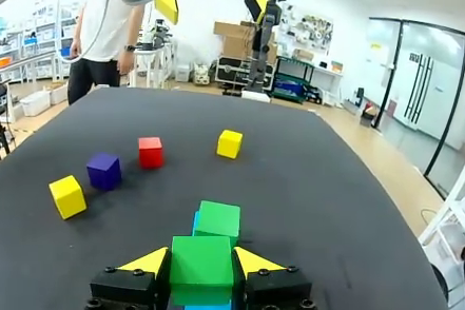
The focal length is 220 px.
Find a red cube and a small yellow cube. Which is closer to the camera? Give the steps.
Red cube: at (150, 146), depth ≈ 28.3 cm
Small yellow cube: at (229, 146), depth ≈ 33.2 cm
Compare the depths: 28.3 < 33.2
Closer: red cube
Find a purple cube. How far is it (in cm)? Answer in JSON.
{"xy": [104, 166], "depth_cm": 23.5}
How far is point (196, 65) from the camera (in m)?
3.56
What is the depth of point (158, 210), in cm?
23.3
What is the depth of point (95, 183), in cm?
24.4
